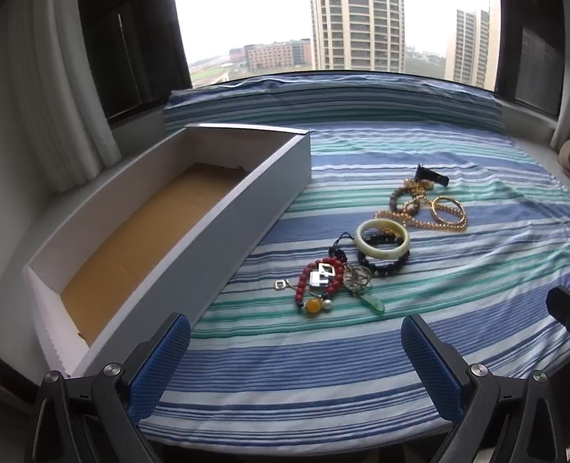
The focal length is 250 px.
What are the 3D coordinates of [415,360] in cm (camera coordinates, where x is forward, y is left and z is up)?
(8.9, -5.7, -5.6)

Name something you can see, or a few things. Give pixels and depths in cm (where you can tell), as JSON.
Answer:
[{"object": "box", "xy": [174, 219], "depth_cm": 43.6}, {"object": "striped bedspread", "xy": [296, 362], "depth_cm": 24.1}, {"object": "window", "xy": [337, 23]}]

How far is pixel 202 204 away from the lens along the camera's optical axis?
457mm

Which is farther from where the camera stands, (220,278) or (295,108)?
(295,108)

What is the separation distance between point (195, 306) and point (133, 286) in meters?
0.140

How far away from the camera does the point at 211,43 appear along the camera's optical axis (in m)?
0.683

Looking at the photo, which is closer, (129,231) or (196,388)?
(196,388)

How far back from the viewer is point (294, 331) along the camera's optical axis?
268 mm

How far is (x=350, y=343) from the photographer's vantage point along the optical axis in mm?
249

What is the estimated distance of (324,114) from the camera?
0.691 m

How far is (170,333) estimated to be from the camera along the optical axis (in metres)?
0.091

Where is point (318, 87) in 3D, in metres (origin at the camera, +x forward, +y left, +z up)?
(0.651, -0.094, 0.426)

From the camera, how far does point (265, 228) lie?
1.241 feet

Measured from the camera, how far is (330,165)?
50.9 centimetres

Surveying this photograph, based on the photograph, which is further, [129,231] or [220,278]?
[129,231]

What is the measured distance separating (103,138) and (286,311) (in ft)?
2.741

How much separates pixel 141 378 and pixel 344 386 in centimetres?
21.4

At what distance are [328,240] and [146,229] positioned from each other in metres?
0.332
